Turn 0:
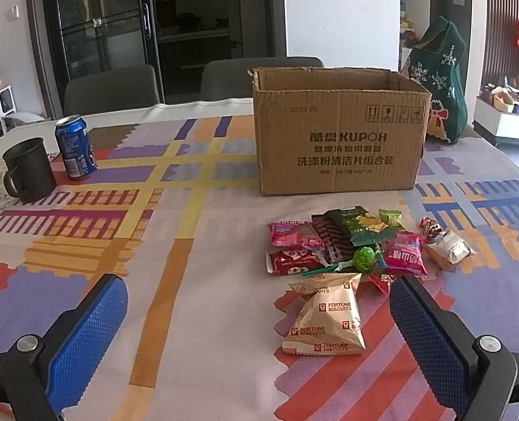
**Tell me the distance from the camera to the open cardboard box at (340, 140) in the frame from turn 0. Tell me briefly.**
Somewhere near 1.3 feet.

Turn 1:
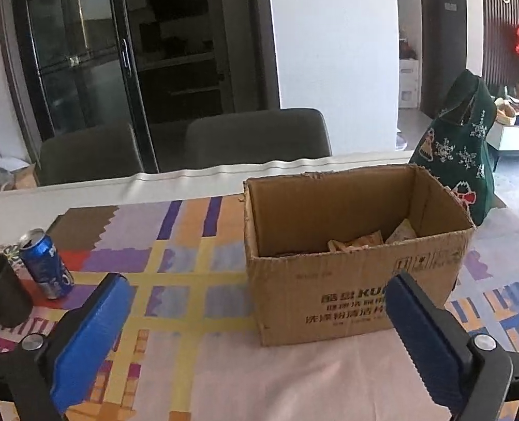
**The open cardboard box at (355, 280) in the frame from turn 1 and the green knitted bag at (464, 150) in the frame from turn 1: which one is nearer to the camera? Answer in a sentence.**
The closer one is the open cardboard box.

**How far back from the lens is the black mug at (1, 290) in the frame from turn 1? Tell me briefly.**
Roughly 1.2 feet.

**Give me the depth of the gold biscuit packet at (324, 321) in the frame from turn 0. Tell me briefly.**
Somewhere near 0.8 feet.

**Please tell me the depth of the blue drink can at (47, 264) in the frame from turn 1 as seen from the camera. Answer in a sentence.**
The depth is 1.3 feet.

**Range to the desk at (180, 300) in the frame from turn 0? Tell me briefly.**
Close to 1.0 feet.

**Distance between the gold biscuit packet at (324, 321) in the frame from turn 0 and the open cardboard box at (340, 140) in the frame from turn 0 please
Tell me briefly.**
Just about 0.8 feet.

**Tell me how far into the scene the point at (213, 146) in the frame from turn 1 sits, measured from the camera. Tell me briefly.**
2.6 feet from the camera.

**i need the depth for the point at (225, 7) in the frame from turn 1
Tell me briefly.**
Estimated at 4.5 feet.

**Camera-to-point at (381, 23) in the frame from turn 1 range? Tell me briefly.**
Around 4.0 feet.

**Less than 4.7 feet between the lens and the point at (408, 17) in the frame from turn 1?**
No

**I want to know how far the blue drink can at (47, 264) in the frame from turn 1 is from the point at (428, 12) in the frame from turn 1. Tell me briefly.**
Roughly 12.7 feet.

